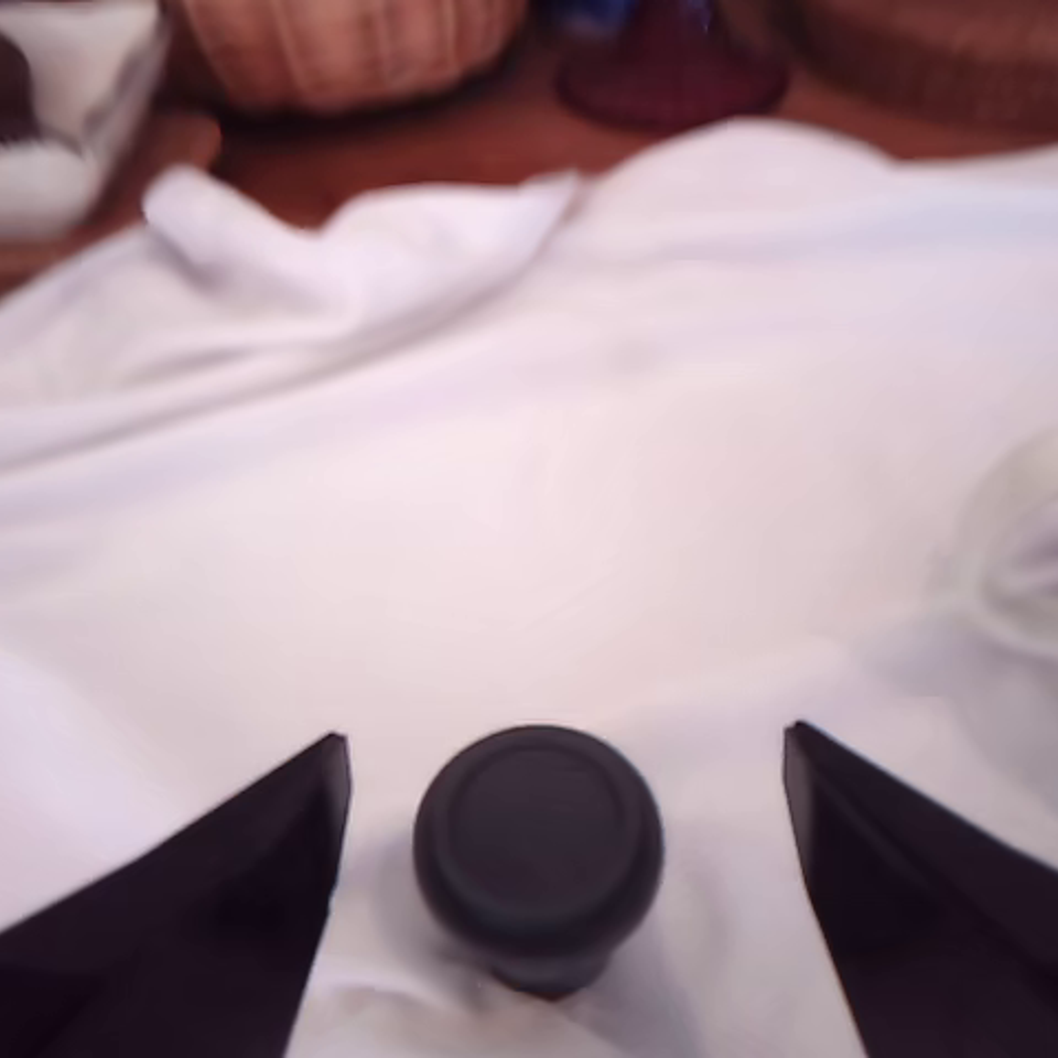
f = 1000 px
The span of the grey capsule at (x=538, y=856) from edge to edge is 0.036 meters.
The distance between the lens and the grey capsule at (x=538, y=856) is 0.142 meters.
